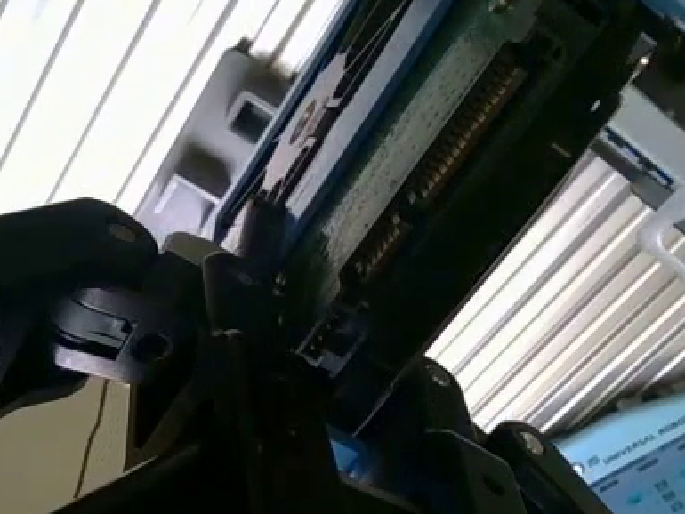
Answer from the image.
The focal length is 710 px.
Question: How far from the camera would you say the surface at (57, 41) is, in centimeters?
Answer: 45.0 cm

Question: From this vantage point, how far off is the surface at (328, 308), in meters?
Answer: 0.119 m

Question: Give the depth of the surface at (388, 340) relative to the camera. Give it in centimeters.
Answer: 12.0 cm

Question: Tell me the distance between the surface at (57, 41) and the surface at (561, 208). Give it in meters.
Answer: 0.359 m

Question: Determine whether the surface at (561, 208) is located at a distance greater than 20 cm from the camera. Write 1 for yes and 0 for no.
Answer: 1

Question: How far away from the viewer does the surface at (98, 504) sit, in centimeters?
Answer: 7.2 cm

